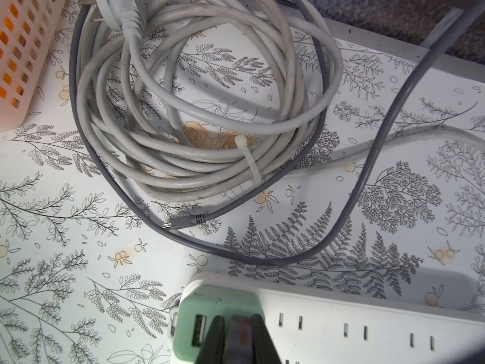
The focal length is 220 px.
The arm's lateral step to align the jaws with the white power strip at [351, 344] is 74 millimeters right.
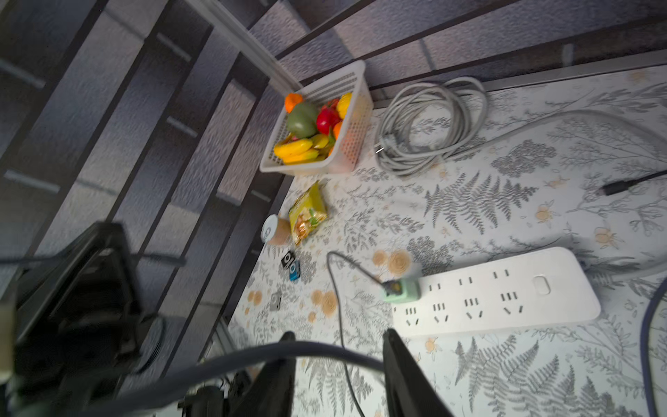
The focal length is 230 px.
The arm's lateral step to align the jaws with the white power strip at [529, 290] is 219 millimeters right.
